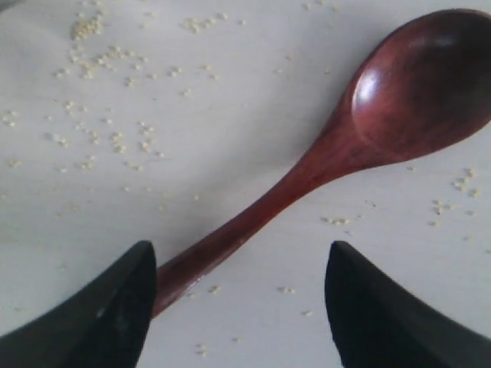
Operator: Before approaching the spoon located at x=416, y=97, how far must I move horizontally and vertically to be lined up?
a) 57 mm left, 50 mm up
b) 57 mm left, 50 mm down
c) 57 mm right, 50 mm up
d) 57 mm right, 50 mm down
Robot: c) 57 mm right, 50 mm up
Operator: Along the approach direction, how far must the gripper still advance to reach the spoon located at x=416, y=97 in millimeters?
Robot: 22 mm
